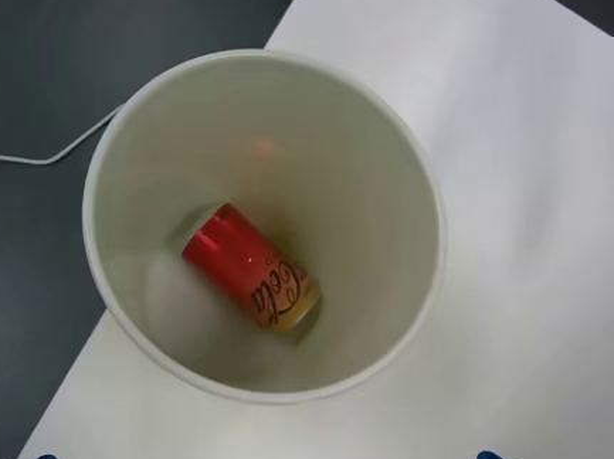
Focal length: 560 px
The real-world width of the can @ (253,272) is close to 6.2 cm.
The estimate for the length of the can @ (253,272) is 11.8 cm.
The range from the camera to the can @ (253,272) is 46.8 cm.
